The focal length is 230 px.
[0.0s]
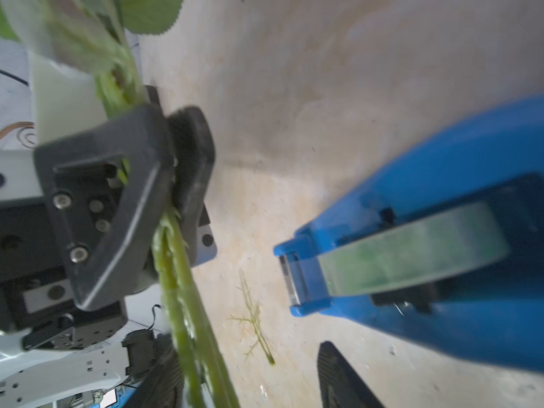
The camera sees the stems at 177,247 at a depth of 0.08 meters.
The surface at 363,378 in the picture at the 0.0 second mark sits 0.14 meters from the camera.
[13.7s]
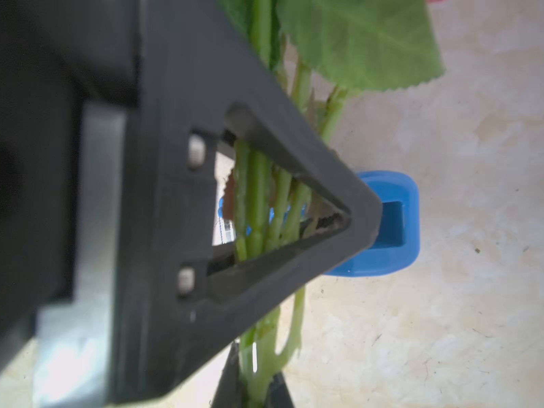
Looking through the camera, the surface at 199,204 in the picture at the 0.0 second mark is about 0.08 meters away.
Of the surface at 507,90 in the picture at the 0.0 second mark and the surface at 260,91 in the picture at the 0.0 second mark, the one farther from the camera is the surface at 260,91 in the picture at the 0.0 second mark.
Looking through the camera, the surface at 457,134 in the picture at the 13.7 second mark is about 0.17 meters away.
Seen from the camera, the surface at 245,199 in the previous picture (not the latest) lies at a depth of 0.23 meters.
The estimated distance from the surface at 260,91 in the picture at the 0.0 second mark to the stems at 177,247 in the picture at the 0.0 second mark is 0.15 meters.
